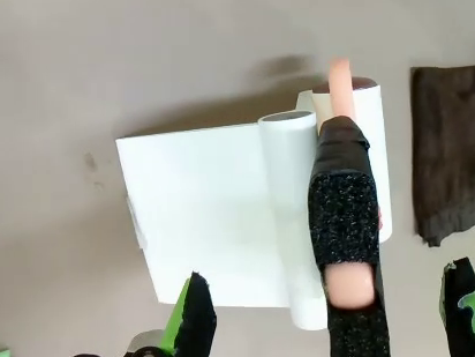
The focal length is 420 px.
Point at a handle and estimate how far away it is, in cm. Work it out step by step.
Location: (346, 253)
Opposite edges: (309, 225), (379, 219)
Size in the image = √((379 - 309)² + (225 - 219)²) = 70 px
True size ≈ 2.1 cm
Depth = focal length × true size / size in the image = 420 × 2.1 / 70 = 12.6 cm
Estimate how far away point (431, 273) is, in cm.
39.5
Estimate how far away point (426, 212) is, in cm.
36.6
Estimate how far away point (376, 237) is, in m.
0.120
